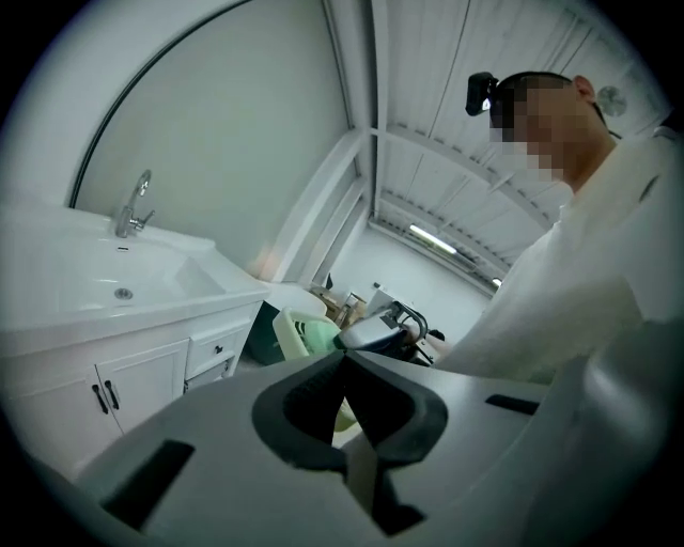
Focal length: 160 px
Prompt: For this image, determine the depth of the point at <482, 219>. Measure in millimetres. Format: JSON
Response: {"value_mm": 2113}

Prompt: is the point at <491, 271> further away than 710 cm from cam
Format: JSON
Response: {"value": false}

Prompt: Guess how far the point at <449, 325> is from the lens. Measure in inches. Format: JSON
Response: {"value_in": 155.0}

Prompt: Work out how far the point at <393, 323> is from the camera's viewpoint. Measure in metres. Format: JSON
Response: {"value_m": 0.175}

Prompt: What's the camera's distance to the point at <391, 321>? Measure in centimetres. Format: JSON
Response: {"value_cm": 17.9}

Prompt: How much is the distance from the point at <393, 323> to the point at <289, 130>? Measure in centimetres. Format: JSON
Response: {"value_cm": 141.6}

